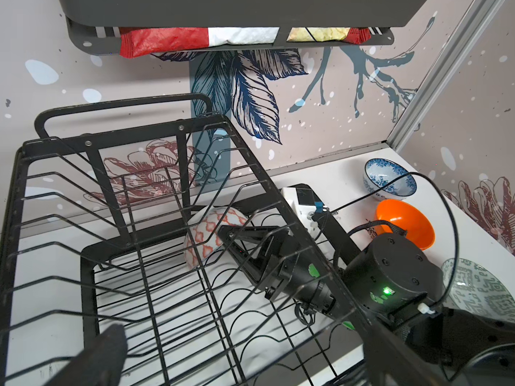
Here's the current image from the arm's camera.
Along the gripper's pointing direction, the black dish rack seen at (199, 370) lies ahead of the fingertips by 12.8 cm.
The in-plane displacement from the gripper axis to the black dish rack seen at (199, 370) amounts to 5.7 cm left and 25.3 cm down.
